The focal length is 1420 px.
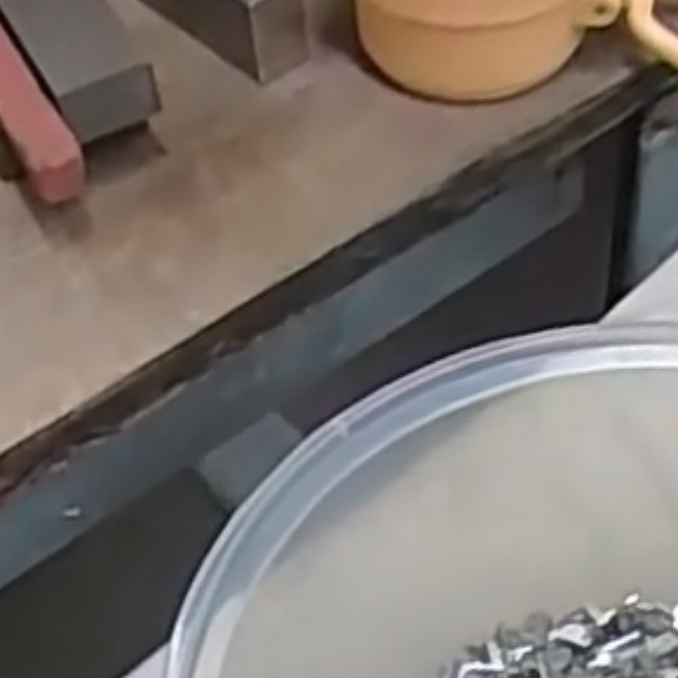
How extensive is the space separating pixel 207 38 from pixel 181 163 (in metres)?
0.05

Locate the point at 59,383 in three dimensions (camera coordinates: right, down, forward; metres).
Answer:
(-0.061, 0.010, 0.309)

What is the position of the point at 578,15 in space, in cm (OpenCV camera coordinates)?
(5.7, -7.7, 34.3)

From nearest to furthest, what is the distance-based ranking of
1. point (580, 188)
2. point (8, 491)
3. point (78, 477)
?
point (8, 491)
point (78, 477)
point (580, 188)

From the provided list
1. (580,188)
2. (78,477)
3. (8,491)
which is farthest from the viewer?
(580,188)

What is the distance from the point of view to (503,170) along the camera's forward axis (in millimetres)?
349

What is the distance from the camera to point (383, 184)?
13.40 inches

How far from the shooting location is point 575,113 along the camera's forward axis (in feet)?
1.16

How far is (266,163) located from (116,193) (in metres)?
0.04

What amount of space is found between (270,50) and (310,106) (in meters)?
0.02

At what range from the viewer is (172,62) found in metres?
0.39

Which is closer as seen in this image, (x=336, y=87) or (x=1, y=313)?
(x=1, y=313)

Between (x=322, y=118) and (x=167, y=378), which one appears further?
(x=322, y=118)

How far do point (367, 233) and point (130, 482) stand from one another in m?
0.09

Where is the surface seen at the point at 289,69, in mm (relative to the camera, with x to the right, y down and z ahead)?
(-13, -69, 370)

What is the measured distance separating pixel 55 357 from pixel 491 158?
0.11 metres

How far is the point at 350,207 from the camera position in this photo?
336mm

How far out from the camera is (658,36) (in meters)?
0.35

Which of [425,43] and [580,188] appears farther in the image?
[580,188]

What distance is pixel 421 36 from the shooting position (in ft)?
1.13

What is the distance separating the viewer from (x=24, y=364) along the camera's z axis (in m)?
0.32

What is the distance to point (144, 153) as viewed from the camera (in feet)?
1.18
